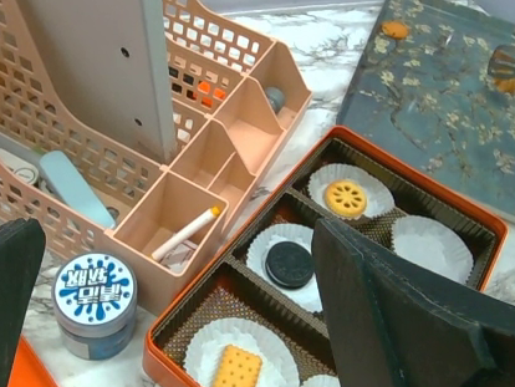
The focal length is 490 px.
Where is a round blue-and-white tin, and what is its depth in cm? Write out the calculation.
Location: (95, 294)
Edge pixels: (94, 253), (94, 359)
Span in pixels = 359 − 253 = 106 px
Physical span ≈ 8.5 cm
Depth = focal length × physical span ÷ span in pixels = 490 × 8.5 ÷ 106 = 39.3 cm
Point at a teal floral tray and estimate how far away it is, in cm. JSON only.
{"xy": [423, 101], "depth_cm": 66.4}
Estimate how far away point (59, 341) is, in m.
0.41
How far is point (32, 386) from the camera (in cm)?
38.1
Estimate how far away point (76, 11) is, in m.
0.35
